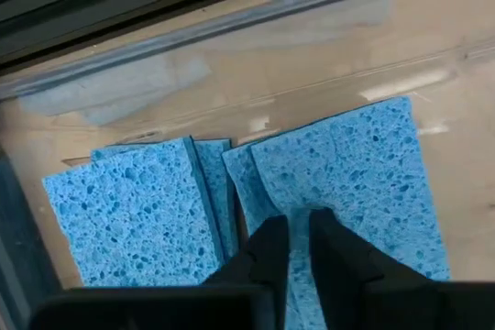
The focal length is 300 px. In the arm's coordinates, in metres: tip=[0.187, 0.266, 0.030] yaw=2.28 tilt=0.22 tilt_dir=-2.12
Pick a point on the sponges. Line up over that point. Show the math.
Sponges: pixel (246, 206)
Spot straight below the gripper: (293, 195)
Gap right in the picture ~ -0.019 m
Gap up in the picture ~ 0.003 m
Picture right, in the arm's axes = (cos(yaw), sin(yaw)) = (cos(2.28), sin(2.28)) = (-0.651, 0.759)
Picture up, in the arm's axes = (-sin(yaw), cos(yaw)) = (-0.759, -0.651)
Move = gap right * picture right + gap up * picture up = -0.019 * (-0.651, 0.759) + 0.003 * (-0.759, -0.651) = (0.010, -0.016) m
New position = tip + move = (0.187, 0.266) + (0.010, -0.016) = (0.197, 0.250) m
Length of the move = sqrt(0.010**2 + (-0.016)**2) = 0.019 m
Lined up before the move (within 0.02 m)? 0.019 < 0.02, so yes
